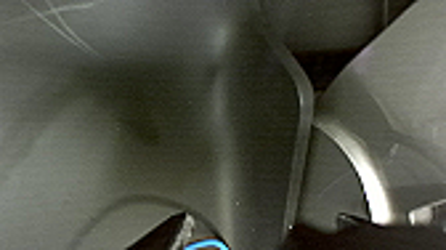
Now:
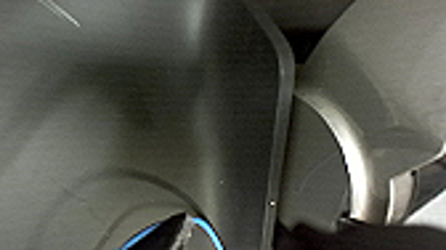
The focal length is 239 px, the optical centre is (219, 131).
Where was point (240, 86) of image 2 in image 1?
[259, 114]
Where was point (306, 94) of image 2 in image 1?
[323, 125]
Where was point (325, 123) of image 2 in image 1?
[341, 150]
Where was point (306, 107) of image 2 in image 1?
[324, 136]
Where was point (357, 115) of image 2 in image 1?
[374, 145]
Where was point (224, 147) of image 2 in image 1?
[242, 170]
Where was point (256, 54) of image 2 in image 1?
[275, 85]
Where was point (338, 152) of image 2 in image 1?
[356, 180]
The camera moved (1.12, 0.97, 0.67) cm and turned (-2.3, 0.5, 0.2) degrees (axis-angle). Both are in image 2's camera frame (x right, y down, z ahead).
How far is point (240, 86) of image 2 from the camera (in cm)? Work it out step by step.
Match in image 1: (259, 114)
Lens distortion: small
Corrected for the turn = (259, 114) rotated by (2.3, -0.5, -0.2) degrees = (257, 104)
Parallax in y = 104 - 86 = 18 px
Pixels from centre = 104 - 131 = -27 px
Depth = (focal length * move down - pixels from centre * move ahead) / parallax = (239 * 0.97 - (-27) * 0.67) / 18 = (231.83 - (-18.09)) / 18 = 249.92 / 18 = 13.9 cm
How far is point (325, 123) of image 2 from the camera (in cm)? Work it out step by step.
Match in image 1: (341, 150)
Lens distortion: small
Corrected for the turn = (341, 150) rotated by (2.3, -0.5, -0.2) degrees = (338, 140)
Parallax in y = 140 - 123 = 17 px
Pixels from centre = 140 - 131 = 9 px
Depth = (focal length * move down - pixels from centre * move ahead) / parallax = (239 * 0.97 - 9 * 0.67) / 17 = (231.83 - 6.03) / 17 = 225.8 / 17 = 13.3 cm
